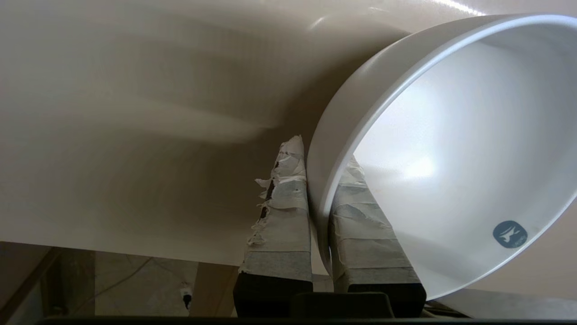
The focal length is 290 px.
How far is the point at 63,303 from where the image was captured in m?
1.33

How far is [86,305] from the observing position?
1388 mm

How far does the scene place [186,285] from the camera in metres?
1.41

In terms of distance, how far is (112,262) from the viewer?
4.272 ft

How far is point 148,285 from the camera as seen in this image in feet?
4.55

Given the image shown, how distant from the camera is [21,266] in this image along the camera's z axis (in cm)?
72.7

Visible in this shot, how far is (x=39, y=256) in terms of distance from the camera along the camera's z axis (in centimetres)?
79.6

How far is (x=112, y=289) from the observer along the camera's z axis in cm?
137.5
